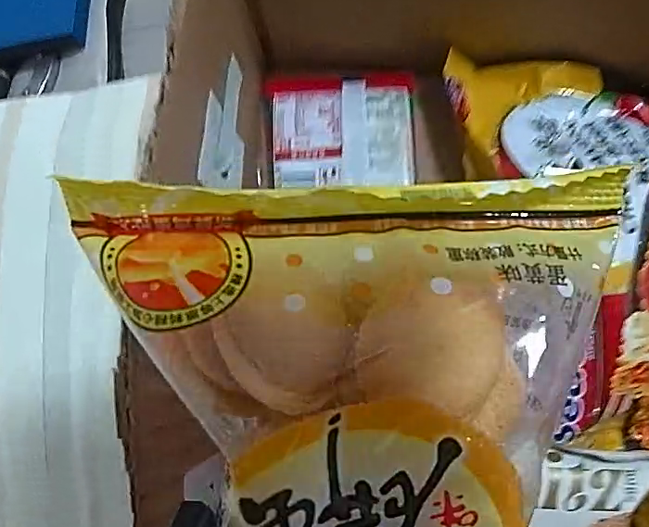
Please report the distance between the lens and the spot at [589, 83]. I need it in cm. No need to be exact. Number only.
21

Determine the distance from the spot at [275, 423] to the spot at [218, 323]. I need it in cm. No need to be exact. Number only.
2

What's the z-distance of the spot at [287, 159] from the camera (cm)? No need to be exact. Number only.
22

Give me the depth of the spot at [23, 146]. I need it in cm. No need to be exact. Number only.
24

